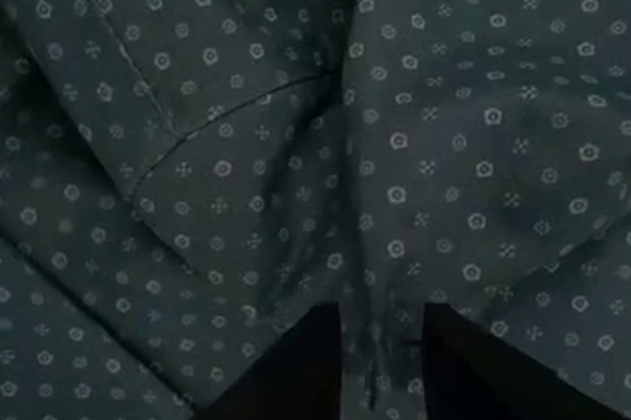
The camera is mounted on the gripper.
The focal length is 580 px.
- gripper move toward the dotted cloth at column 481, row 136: right: 2.6 cm / up: 2.8 cm / forward: 5.1 cm
